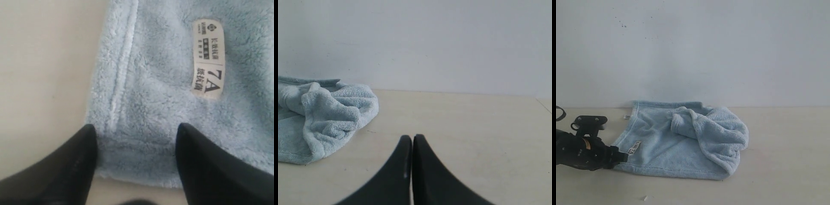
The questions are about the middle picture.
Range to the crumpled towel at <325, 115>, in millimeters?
459 mm
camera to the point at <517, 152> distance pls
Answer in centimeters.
44.3 cm
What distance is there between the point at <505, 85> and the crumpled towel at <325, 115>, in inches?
21.4 in
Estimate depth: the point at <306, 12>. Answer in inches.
23.8 in
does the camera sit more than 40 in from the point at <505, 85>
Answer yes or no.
No
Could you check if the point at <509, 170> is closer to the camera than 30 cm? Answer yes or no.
No
